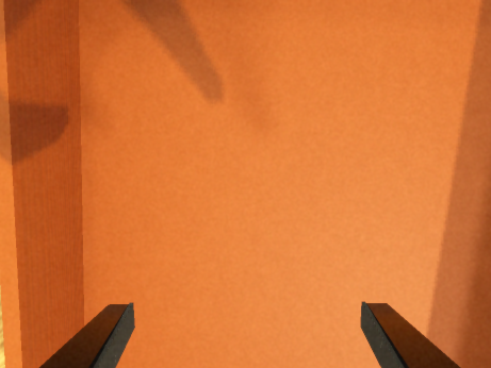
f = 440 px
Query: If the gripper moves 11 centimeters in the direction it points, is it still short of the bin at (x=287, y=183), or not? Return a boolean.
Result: False
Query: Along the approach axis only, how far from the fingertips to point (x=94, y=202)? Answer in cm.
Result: 8.6 centimeters
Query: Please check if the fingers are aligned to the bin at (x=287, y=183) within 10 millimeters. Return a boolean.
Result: False
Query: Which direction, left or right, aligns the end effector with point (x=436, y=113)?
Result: Right
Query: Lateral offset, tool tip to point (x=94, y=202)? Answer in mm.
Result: 69 millimeters to the left
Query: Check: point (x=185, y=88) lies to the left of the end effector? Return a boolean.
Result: True
